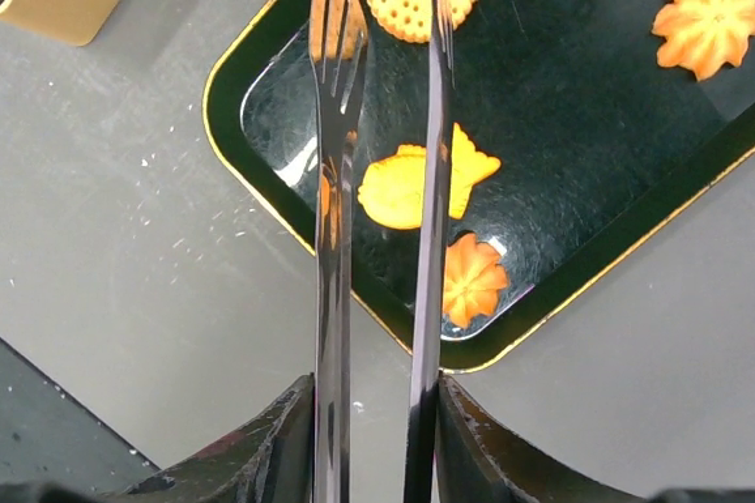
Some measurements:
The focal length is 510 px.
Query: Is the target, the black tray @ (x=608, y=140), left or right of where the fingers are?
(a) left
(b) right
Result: b
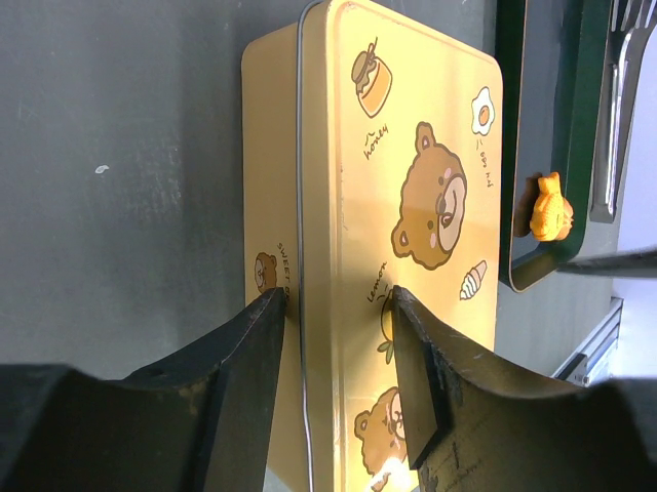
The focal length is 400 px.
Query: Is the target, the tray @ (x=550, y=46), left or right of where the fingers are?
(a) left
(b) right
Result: b
